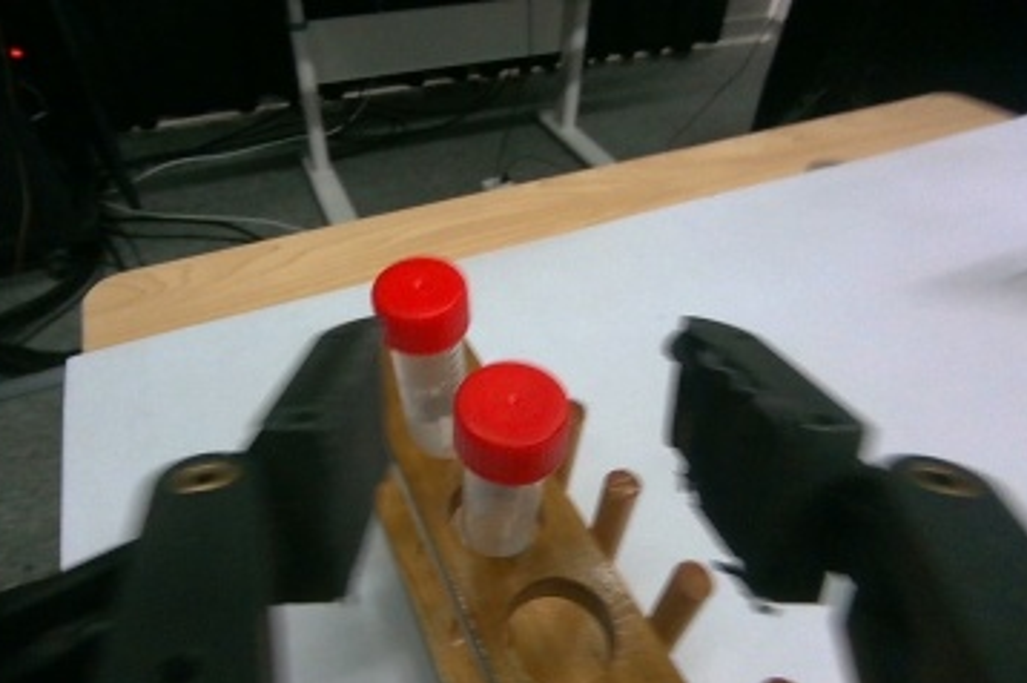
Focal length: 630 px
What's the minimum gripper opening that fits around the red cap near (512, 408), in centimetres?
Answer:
Close to 1.9 cm.
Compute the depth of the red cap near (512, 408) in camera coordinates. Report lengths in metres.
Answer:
Approximately 0.110 m.
